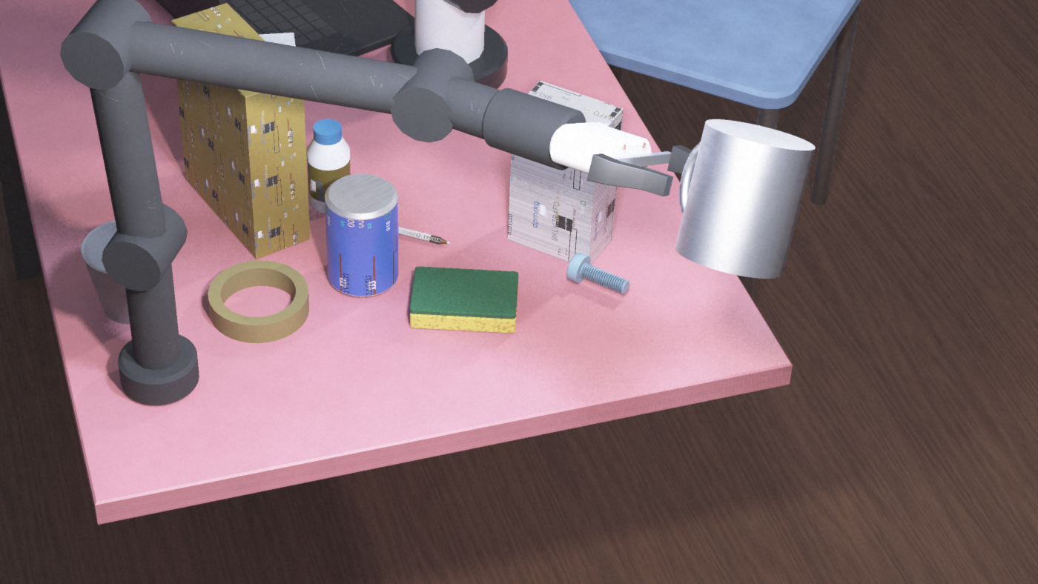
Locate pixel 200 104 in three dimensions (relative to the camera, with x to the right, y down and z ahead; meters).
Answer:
(-0.331, -0.196, 2.100)

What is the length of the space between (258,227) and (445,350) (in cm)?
24.5

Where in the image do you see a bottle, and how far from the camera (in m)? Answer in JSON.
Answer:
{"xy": [326, 160], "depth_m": 2.142}

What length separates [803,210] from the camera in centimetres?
333.7

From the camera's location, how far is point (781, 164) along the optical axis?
1.577 meters

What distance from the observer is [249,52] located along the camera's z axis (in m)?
1.727

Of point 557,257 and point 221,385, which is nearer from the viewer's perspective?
point 221,385

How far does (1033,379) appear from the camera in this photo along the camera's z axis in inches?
119.78

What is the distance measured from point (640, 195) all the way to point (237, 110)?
18.61 inches

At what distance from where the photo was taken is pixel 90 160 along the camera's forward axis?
224.4 cm

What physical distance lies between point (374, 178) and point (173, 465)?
0.368m

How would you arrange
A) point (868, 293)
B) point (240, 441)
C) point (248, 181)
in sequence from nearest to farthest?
point (240, 441)
point (248, 181)
point (868, 293)

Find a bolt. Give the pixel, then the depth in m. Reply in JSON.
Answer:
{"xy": [594, 274], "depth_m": 2.094}

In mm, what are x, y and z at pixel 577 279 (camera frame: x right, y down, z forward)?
(61, -13, 2101)

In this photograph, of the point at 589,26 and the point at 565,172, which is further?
the point at 589,26

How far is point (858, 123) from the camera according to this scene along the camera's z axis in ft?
11.583

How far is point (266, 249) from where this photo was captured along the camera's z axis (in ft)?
6.966

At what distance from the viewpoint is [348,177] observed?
6.747 feet

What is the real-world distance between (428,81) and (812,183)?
1748mm
